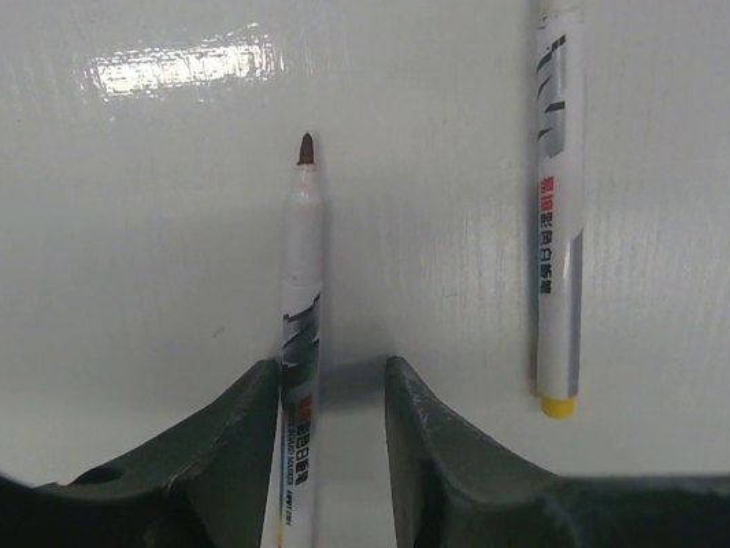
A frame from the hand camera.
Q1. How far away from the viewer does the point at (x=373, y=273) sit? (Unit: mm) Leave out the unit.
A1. 138

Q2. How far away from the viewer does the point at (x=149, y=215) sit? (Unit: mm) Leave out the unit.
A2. 132

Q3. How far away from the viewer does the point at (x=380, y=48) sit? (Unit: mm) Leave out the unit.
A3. 118

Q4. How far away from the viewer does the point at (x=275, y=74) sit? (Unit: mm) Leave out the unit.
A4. 120

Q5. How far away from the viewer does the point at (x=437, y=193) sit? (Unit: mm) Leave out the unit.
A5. 130

